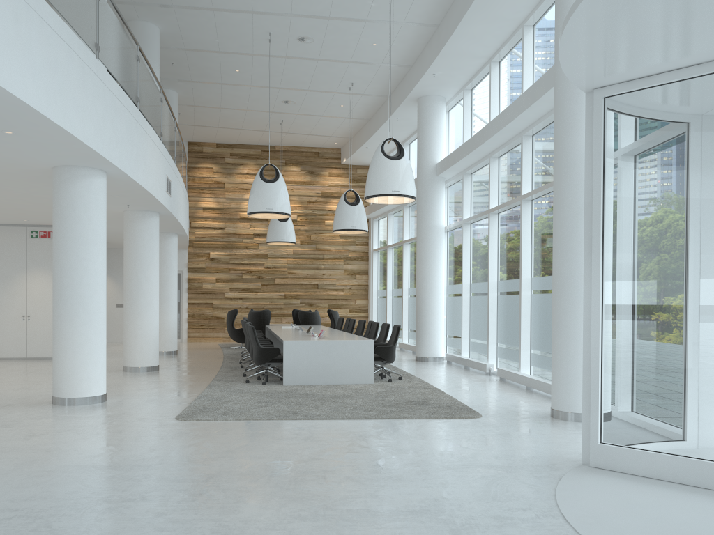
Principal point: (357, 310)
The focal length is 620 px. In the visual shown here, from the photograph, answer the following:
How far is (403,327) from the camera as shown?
18.3 meters

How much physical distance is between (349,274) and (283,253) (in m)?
2.39

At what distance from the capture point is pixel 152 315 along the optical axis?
470 inches

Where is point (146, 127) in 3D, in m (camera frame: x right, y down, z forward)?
(-3.28, -2.86, 9.65)

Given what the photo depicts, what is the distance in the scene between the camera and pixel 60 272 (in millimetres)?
7990

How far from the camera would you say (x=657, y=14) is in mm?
3771

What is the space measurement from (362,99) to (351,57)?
2771 millimetres

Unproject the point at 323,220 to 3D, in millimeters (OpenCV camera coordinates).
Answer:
(-1168, -3105, 21353)

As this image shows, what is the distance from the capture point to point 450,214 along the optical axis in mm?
14965

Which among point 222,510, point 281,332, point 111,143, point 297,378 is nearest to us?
point 222,510

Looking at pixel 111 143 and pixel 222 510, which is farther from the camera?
pixel 111 143

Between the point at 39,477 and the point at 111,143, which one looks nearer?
the point at 39,477

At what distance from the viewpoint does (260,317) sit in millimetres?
16811

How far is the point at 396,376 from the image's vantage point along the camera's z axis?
11.3 metres

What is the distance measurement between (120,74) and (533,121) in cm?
624

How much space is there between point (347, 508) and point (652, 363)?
2.63 metres

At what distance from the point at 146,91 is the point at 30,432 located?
231 inches

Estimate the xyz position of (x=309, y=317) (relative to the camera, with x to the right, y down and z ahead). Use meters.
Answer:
(-1.30, 0.19, 17.03)

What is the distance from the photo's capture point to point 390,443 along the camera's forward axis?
235 inches

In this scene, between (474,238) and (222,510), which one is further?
(474,238)

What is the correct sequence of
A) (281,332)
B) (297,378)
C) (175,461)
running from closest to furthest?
(175,461)
(297,378)
(281,332)

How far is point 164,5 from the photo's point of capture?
11.2m

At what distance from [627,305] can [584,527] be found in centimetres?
198
